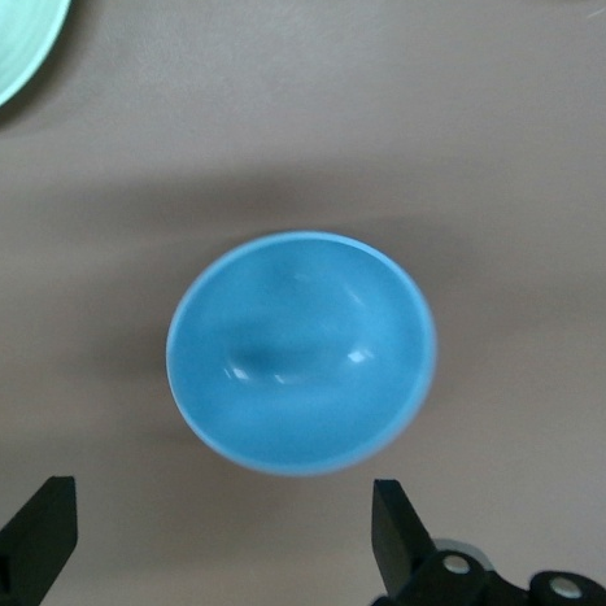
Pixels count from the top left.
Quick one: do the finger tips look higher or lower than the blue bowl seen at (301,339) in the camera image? Lower.
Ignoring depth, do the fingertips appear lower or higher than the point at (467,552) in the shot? Higher.
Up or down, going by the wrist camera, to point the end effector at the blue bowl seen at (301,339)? Up.
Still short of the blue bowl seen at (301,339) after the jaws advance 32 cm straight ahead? No.
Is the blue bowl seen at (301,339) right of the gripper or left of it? Right.
